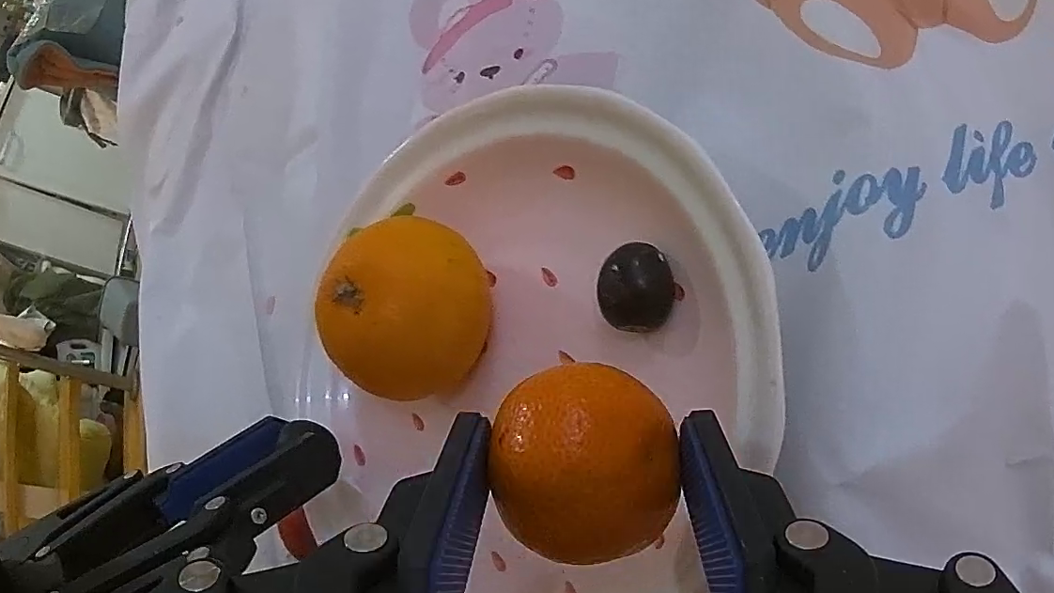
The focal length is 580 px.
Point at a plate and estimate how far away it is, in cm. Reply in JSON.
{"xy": [548, 175], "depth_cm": 20.1}
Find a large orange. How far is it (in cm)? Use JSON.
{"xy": [584, 472], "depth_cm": 10.1}
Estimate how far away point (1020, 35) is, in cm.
12.6
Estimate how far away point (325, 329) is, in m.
0.179
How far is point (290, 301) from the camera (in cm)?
25.7
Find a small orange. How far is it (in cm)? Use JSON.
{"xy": [401, 294], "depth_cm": 17.3}
